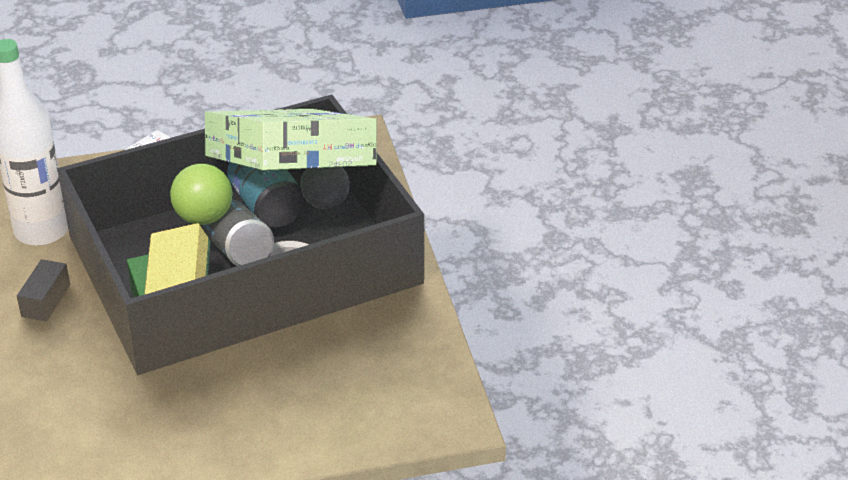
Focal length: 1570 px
Query: camera to the bottle at (28, 157) distance pls
Round it. Tell me briefly.
Result: Roughly 7 ft from the viewpoint.
Query: camera to the spot at (396, 219) distance pls
Round it. Tell me briefly.
Result: Roughly 7 ft from the viewpoint.
Query: camera to the block at (43, 290) distance pls
Round it. Tell me briefly.
Result: Roughly 7 ft from the viewpoint.
Query: camera to the can at (268, 193) distance pls
Round it. Tell me briefly.
Result: Roughly 7 ft from the viewpoint.
